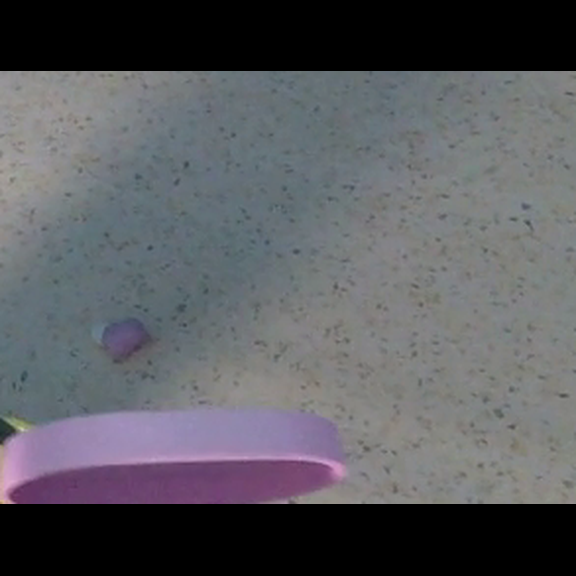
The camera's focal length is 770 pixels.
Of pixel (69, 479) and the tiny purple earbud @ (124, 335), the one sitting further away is the tiny purple earbud @ (124, 335).
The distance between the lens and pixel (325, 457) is 12 cm.
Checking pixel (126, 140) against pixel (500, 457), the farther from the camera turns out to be pixel (126, 140).
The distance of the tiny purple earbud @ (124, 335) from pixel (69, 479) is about 25 cm.
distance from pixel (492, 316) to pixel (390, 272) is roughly 5 cm
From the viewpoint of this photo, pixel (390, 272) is 38 cm away.
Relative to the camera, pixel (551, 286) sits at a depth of 38 cm.
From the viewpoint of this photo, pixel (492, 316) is 37 cm away.
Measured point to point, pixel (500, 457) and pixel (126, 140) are 25 cm apart.
